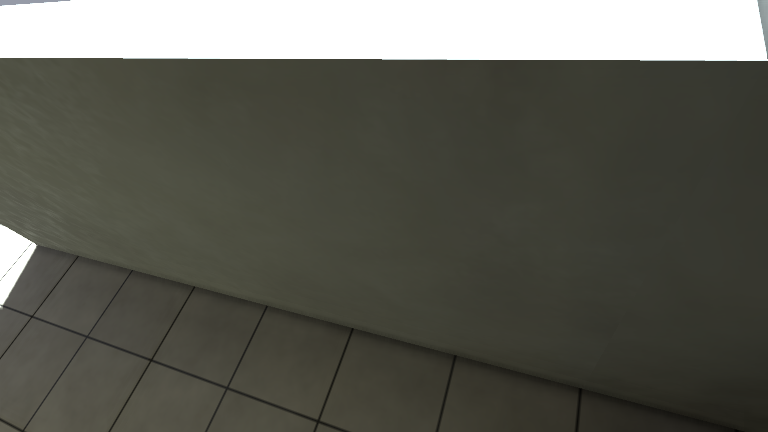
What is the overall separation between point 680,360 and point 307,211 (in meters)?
0.725

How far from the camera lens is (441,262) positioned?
2.481 ft

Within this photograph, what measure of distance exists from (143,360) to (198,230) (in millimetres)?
729

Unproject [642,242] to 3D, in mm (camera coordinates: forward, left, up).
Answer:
(529, -319, -33)

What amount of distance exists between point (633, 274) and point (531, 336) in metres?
0.367

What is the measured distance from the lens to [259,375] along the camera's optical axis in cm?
133.5

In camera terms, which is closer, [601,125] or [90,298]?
[601,125]

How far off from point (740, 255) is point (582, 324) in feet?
1.089

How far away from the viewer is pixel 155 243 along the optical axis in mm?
1268

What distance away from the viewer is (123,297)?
164.6cm

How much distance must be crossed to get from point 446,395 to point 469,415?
0.254 feet

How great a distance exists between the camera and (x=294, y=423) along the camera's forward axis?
4.028ft

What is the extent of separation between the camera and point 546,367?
3.463ft

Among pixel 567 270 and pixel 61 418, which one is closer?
pixel 567 270

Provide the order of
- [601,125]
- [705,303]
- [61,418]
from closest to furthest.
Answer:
[601,125] → [705,303] → [61,418]

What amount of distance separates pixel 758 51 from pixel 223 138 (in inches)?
24.13

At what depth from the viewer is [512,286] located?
745 millimetres

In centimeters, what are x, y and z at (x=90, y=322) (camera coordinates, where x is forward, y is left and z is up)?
(161.5, 110.7, -40.2)

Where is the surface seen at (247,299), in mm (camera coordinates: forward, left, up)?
(1493, 476, -291)

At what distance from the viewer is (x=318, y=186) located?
67.2 centimetres

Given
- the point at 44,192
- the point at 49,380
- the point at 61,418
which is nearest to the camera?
the point at 44,192

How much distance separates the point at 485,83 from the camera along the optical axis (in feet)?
1.332

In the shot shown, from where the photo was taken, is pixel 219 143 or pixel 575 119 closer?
pixel 575 119
